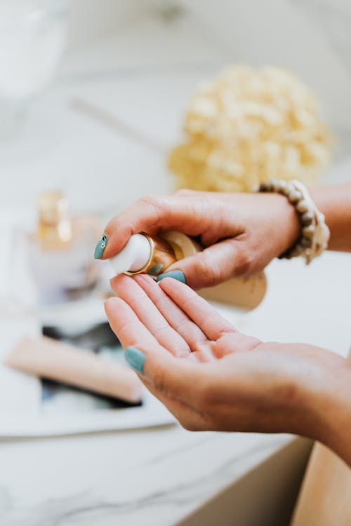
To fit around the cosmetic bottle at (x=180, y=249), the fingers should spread 33 millimetres.
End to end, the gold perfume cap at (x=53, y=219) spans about 45 millimetres.
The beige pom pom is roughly 137 millimetres across.
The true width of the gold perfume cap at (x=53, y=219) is 26 millimetres.
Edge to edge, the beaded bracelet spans 57 millimetres.
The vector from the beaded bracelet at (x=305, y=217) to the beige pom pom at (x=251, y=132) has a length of 213 millimetres.
